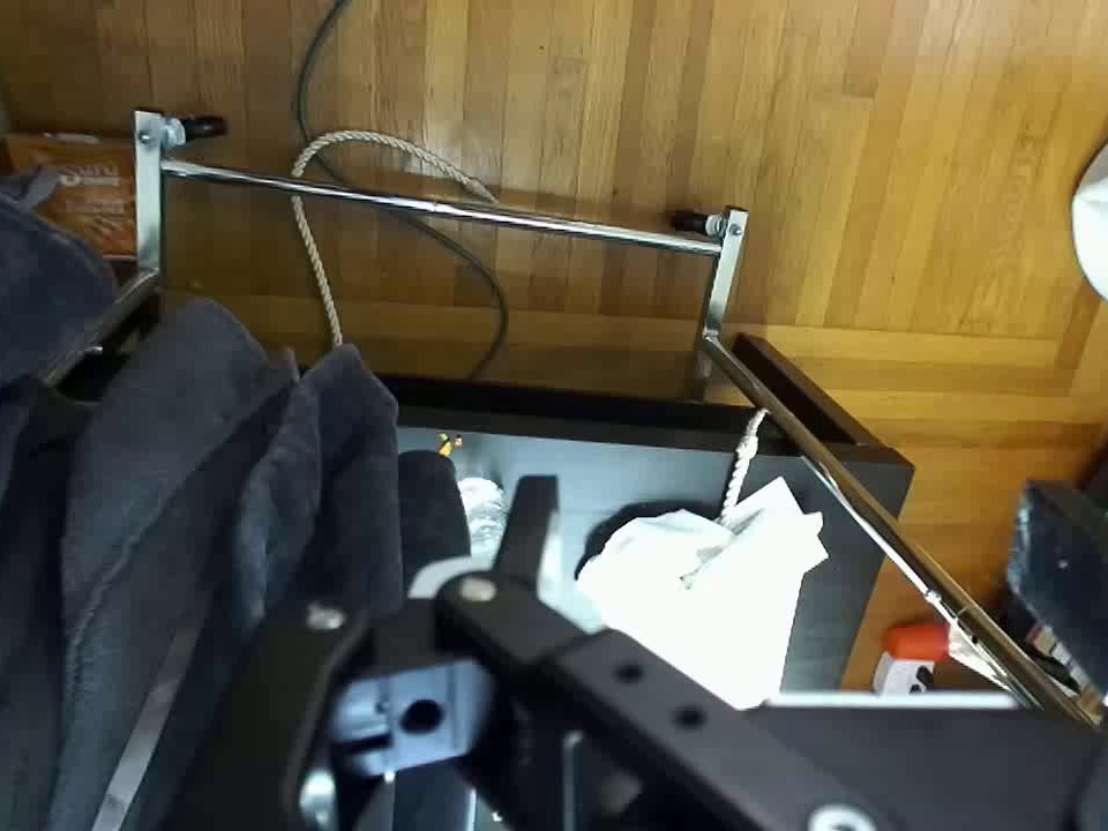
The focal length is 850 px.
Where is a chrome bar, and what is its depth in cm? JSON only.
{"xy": [438, 209], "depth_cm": 105.7}
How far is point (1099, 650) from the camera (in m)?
0.132
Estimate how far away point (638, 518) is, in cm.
88.1
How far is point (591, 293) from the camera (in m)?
1.254
